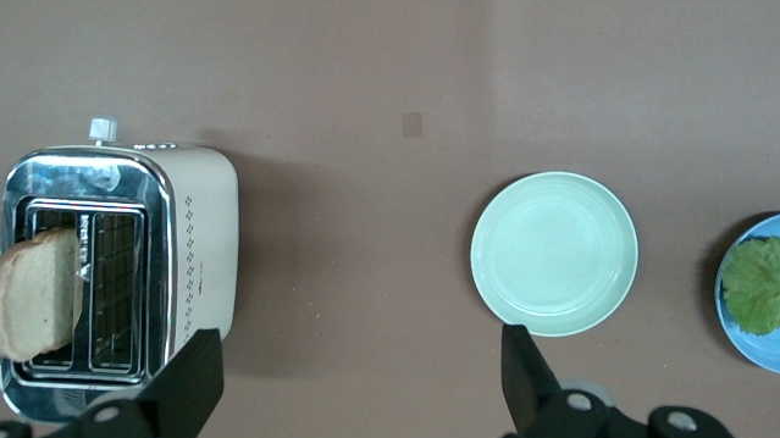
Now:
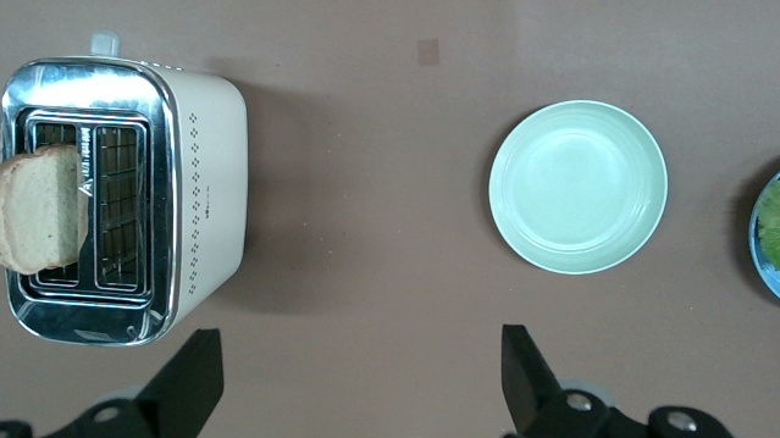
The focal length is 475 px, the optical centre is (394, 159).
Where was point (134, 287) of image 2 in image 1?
[128, 368]
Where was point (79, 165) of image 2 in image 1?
[78, 250]
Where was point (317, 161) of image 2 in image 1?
[306, 228]
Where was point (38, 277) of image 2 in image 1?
[32, 362]
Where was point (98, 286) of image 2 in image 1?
[91, 368]
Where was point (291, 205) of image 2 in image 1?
[280, 271]
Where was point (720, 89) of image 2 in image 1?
[684, 159]
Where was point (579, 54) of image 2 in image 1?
[553, 127]
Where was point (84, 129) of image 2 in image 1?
[84, 217]
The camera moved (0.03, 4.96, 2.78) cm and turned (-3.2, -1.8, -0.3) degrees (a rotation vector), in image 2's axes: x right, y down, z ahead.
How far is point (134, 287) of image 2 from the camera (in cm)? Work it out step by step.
In image 1: (128, 368)
Lens distortion: small
With the camera's turn undone = (128, 368) rotated by (3.2, 1.8, 0.3) degrees = (152, 333)
Parallax in y = 333 − 287 = 46 px
Pixels from centre = 333 − 159 = 174 px
Depth = (focal length × move down − pixels from centre × move ahead) ÷ parallax = (475 × 4.96 − 174 × 2.78) ÷ 46 = (2356 − 483.72) ÷ 46 = 1872.28 ÷ 46 = 40.7 cm
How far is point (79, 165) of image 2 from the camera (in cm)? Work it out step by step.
In image 1: (78, 250)
Lens distortion: small
With the camera's turn undone = (78, 250) rotated by (3.2, 1.8, 0.3) degrees = (101, 220)
Parallax in y = 220 − 165 = 55 px
Pixels from centre = 220 − 159 = 61 px
Depth = (focal length × move down − pixels from centre × move ahead) ÷ parallax = (475 × 4.96 − 61 × 2.78) ÷ 55 = (2356 − 169.58) ÷ 55 = 2186.42 ÷ 55 = 39.8 cm
